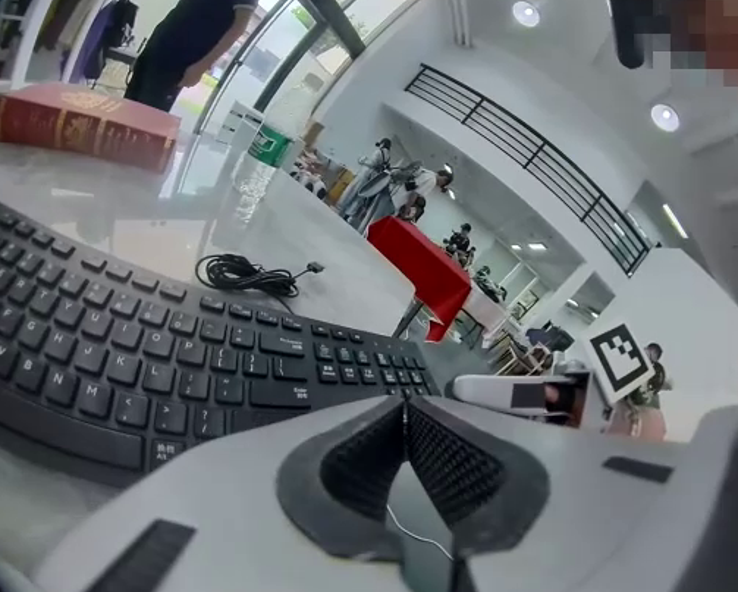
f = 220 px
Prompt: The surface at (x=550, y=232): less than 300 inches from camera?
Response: Yes.

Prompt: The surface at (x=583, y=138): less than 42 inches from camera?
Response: No.

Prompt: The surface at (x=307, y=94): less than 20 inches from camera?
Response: Yes.

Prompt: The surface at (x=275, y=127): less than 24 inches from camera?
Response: Yes.

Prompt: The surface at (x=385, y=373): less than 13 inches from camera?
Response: Yes.

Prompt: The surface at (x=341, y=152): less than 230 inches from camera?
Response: Yes.

